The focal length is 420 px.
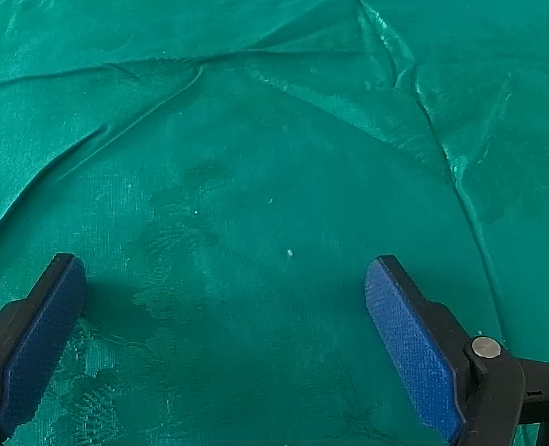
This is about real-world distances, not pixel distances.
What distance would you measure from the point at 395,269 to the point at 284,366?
0.134 feet

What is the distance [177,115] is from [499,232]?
0.132m

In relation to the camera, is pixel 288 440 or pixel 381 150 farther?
pixel 381 150

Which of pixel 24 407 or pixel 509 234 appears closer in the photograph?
pixel 24 407

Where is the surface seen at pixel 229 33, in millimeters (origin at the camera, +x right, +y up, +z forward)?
(-20, 89, 181)

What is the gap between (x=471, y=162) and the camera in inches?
6.13

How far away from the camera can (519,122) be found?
0.559 ft

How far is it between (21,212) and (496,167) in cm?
18.5

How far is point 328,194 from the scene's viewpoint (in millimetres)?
143

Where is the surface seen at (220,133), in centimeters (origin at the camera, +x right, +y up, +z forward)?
(-2.0, 3.3, 15.1)

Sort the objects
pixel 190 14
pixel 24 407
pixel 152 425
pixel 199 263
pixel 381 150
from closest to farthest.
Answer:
pixel 24 407, pixel 152 425, pixel 199 263, pixel 381 150, pixel 190 14

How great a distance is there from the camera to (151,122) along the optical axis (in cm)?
15.1

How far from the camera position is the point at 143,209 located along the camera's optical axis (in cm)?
13.4

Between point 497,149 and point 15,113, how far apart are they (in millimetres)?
208

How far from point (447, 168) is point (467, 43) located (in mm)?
95

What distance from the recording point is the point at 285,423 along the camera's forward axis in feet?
0.353

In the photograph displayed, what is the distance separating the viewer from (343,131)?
0.516 feet

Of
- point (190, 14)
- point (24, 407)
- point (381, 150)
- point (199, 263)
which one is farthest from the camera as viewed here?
point (190, 14)

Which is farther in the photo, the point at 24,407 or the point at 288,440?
the point at 288,440

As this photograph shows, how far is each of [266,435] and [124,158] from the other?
10.4 cm

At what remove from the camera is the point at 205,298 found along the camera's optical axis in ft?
0.402

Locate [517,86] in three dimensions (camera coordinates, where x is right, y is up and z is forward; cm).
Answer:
(12.9, 6.4, 18.3)

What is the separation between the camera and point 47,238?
125 millimetres
